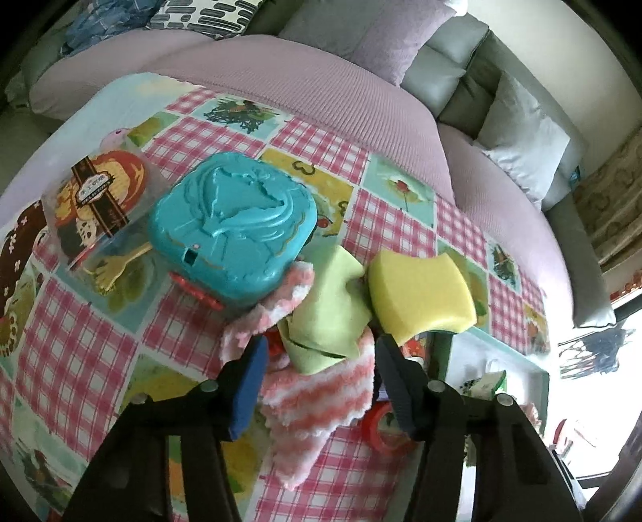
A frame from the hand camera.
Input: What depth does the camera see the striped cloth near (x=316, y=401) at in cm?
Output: 14.1 cm.
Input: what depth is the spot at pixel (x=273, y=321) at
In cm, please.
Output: 10.4 cm.
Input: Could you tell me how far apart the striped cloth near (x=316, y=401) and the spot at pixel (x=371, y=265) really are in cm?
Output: 10.9 cm.
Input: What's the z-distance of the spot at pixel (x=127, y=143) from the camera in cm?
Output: 13.3 cm.
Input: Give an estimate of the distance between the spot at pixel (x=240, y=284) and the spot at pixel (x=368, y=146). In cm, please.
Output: 33.9 cm.
